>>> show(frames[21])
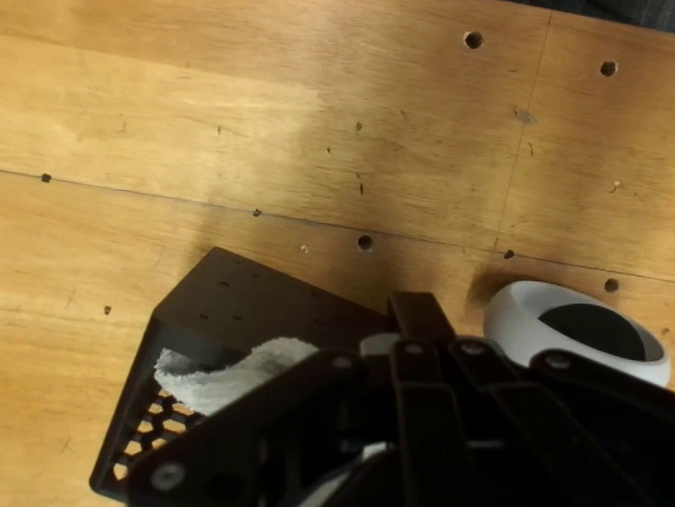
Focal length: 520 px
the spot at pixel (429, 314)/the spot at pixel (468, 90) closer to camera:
The spot at pixel (429, 314).
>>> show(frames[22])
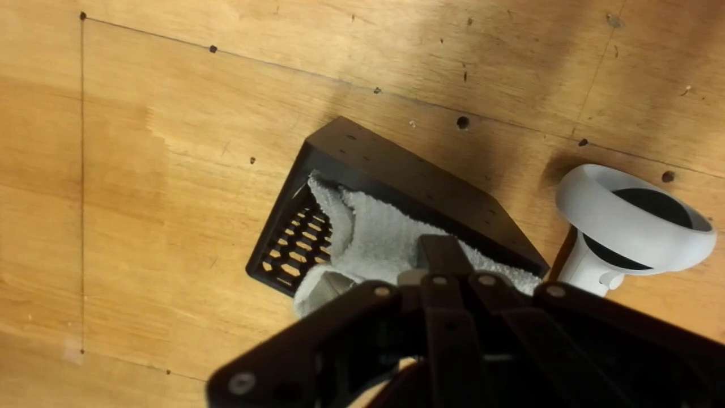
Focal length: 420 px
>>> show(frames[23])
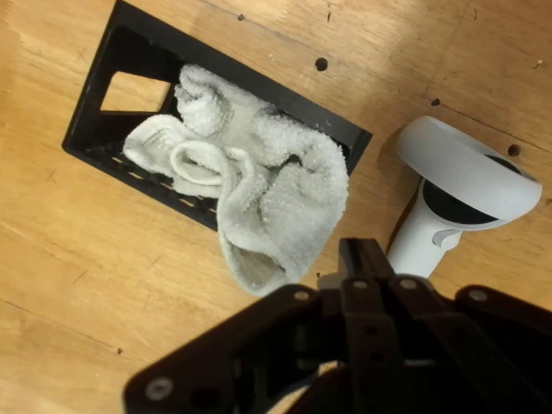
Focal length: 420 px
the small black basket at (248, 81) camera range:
7.6in.
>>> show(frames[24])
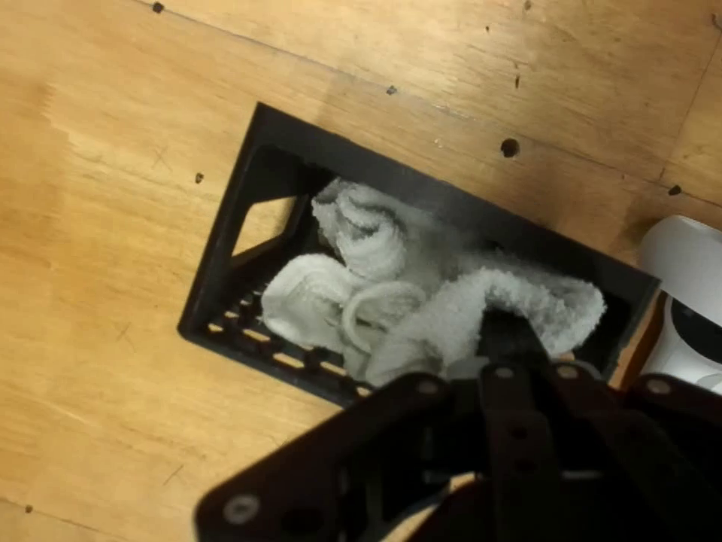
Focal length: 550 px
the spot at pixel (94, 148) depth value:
12.3in.
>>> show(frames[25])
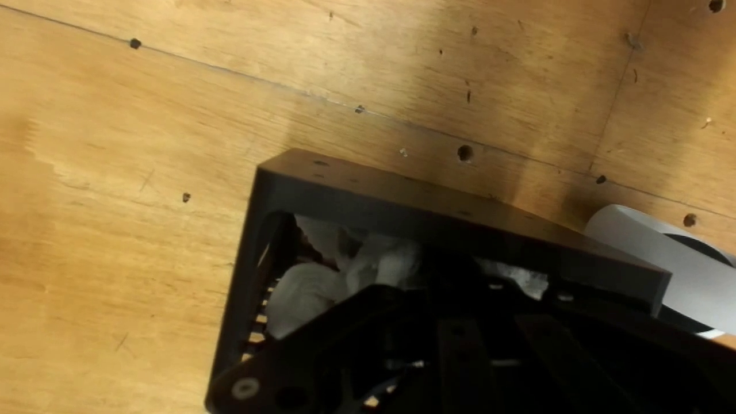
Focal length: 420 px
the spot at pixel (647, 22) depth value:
9.9in.
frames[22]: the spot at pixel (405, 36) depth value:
11.8in.
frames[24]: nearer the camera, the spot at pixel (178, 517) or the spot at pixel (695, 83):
The spot at pixel (695, 83).
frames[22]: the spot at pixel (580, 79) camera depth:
11.8in.
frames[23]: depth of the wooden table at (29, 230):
14.6in.
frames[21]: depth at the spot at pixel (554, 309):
12.0in.
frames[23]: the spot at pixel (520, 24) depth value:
11.7in.
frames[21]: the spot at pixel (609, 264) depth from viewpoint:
13.1in.
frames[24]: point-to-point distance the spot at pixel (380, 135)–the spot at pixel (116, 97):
5.6in.
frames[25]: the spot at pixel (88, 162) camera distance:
9.5in.
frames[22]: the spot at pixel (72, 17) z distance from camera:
12.4in.
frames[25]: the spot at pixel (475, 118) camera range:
10.0in.
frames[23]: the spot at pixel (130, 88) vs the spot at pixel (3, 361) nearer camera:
The spot at pixel (130, 88).
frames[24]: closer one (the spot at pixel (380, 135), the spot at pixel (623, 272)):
The spot at pixel (623, 272).
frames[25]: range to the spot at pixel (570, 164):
10.4in.
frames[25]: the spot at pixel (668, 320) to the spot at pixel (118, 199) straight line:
12.3in.
